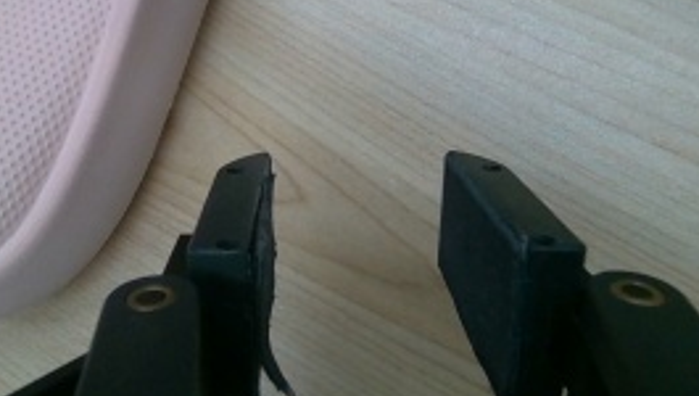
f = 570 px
If I'm looking through this camera, how far away is the spot at pixel column 373, row 1? Say it as you would aloud. Fifteen centimetres
Estimate depth: the spot at pixel column 315, row 294. Say it as you would aloud. Fourteen centimetres
How far is the spot at pixel column 681, row 165 from where the picture was taken? Say it as you would aloud. Fourteen centimetres
What distance separates the spot at pixel column 333, row 291 from the camera? Say it as you would aloud. Fourteen centimetres
I want to know how far the spot at pixel column 354, row 347 is from the camera. Say it as you would aloud. Fourteen centimetres
Give me the range from the camera to the spot at pixel column 626, row 252. Say it as you would aloud. Fourteen centimetres
